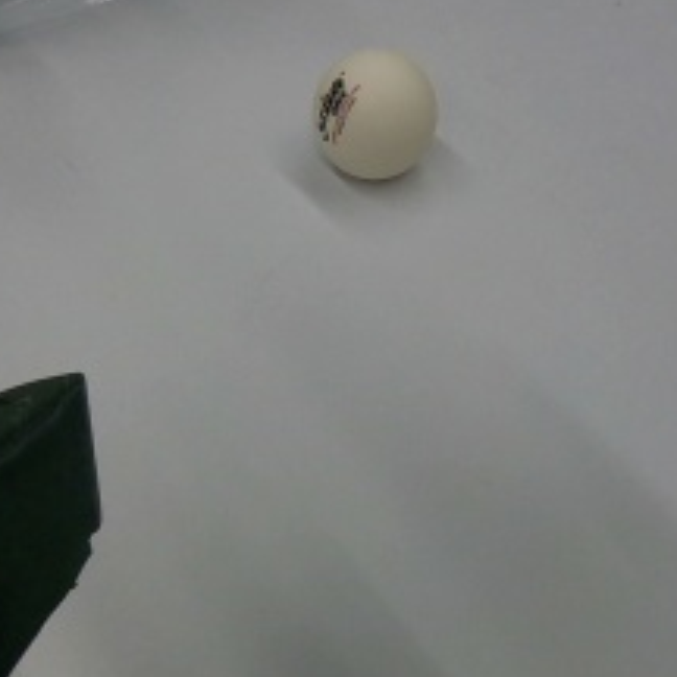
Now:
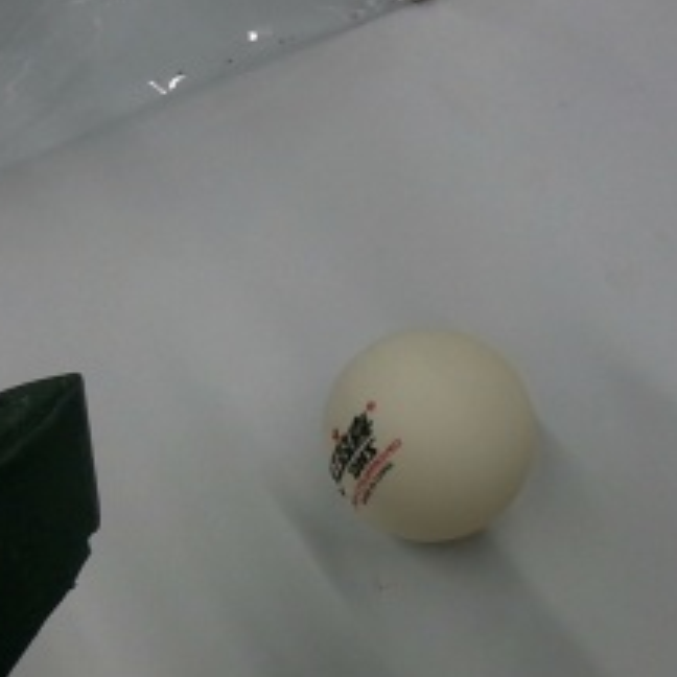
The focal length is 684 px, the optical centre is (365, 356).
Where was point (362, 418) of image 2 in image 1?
[337, 80]
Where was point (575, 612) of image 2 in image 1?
[467, 228]
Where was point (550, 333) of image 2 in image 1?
[450, 103]
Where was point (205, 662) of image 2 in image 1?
[242, 244]
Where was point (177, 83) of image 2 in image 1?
out of view
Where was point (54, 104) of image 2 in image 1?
out of view
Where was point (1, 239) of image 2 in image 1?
[81, 46]
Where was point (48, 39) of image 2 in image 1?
out of view
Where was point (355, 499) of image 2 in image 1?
[334, 135]
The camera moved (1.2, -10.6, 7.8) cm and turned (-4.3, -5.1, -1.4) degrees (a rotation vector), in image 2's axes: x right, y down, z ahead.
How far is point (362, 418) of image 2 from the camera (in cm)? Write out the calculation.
In image 1: (337, 80)
Lens distortion: small
Corrected for the turn = (337, 80) rotated by (4.3, 5.1, 1.4) degrees = (406, 18)
Parallax in y = 18 − 418 = -400 px
Pixels from centre = 18 − 356 = -338 px
Depth = (focal length × move down − pixels from centre × move ahead) ÷ parallax = (684 × (-10.6) − (-338) × 7.8) ÷ (-400) = (-7250.4 − (-2636.4)) ÷ (-400) = -4614 ÷ (-400) = 11.5 cm
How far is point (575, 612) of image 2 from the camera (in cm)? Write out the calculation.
In image 1: (467, 228)
Lens distortion: small
Corrected for the turn = (467, 228) rotated by (4.3, 5.1, 1.4) degrees = (536, 175)
Parallax in y = 175 − 612 = -437 px
Pixels from centre = 175 − 356 = -181 px
Depth = (focal length × move down − pixels from centre × move ahead) ÷ parallax = (684 × (-10.6) − (-181) × 7.8) ÷ (-437) = (-7250.4 − (-1411.8)) ÷ (-437) = -5838.6 ÷ (-437) = 13.4 cm
